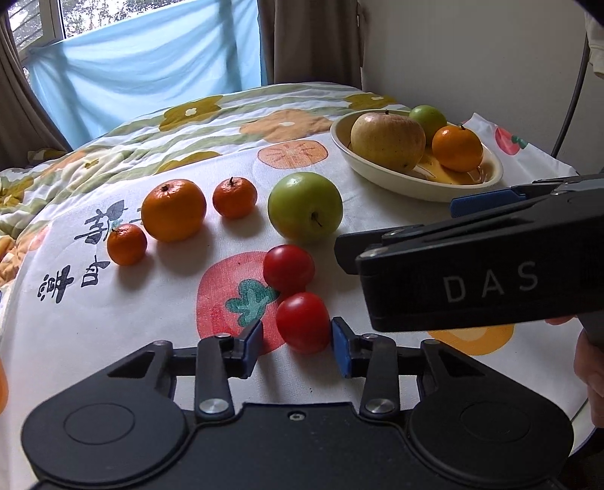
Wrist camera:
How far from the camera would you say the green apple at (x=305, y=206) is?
about 7.5 inches
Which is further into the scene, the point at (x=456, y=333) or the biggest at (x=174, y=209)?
the biggest at (x=174, y=209)
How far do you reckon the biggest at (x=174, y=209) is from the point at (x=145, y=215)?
about 1.0 inches
